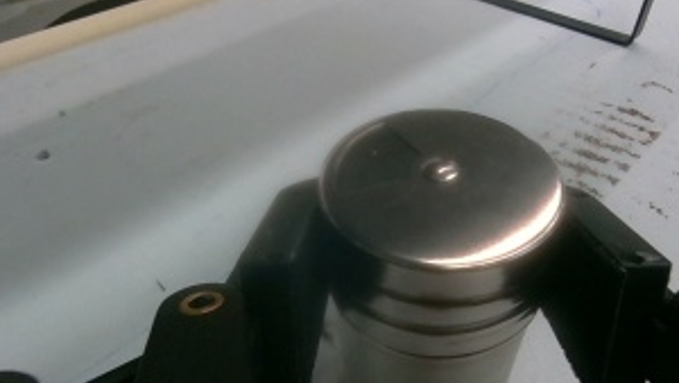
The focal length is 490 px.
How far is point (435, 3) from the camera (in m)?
0.328
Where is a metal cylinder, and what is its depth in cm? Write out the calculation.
Pixel: (440, 186)
Edge pixels: (332, 264), (532, 313)
Apparent size = sqrt((532 - 332)^2 + (313 - 264)^2) = 206 px
Real size: about 2.9 cm
Depth = focal length * real size / apparent size = 490 * 2.9 / 206 = 6.9 cm
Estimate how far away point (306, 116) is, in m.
0.231
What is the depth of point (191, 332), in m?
0.063
